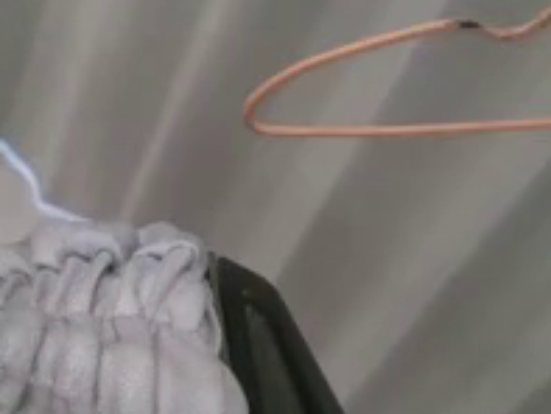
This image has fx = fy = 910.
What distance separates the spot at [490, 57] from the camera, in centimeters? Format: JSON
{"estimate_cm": 111.7}

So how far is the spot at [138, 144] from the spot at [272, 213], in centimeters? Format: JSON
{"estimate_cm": 24.6}

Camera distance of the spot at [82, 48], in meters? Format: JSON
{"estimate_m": 1.368}

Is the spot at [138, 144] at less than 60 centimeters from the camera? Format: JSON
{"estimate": false}

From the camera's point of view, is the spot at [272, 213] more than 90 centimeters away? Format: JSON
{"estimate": true}

